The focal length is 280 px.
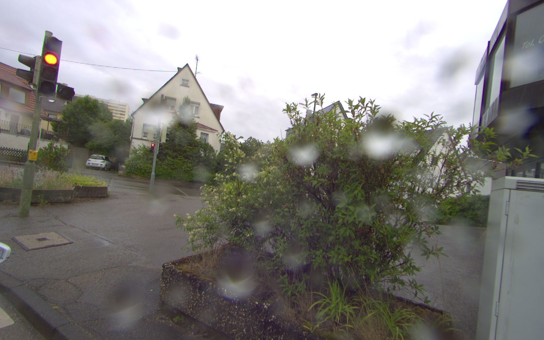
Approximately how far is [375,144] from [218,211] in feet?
24.3

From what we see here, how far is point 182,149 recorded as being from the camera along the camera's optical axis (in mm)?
24594

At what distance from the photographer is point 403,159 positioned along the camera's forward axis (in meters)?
1.84

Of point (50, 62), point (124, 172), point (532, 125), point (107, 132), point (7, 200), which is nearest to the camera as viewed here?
point (50, 62)

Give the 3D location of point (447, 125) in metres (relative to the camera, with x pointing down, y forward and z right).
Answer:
(-0.45, 2.49, 1.55)

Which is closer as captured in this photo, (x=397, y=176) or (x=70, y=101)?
(x=397, y=176)

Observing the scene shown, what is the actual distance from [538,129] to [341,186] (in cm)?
849

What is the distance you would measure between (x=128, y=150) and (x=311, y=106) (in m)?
31.7

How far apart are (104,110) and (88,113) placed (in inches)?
90.8

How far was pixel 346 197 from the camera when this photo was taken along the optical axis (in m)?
2.19

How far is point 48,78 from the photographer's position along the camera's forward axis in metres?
5.30

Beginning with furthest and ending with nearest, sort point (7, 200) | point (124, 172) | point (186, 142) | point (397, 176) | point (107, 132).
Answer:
1. point (107, 132)
2. point (186, 142)
3. point (124, 172)
4. point (7, 200)
5. point (397, 176)

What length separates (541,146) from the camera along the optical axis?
27.9 ft

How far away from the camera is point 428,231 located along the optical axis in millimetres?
2087

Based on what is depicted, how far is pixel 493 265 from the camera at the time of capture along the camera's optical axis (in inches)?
221

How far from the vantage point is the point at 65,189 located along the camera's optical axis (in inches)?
282

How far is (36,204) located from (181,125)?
1943 cm

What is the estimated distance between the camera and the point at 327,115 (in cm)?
249

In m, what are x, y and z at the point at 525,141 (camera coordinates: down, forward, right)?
(-1.06, 8.55, 7.71)

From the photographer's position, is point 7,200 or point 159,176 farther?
point 159,176

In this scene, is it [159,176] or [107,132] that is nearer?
[159,176]

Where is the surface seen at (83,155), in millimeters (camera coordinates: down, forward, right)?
(-2917, 37802, -25644)

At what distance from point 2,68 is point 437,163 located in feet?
133
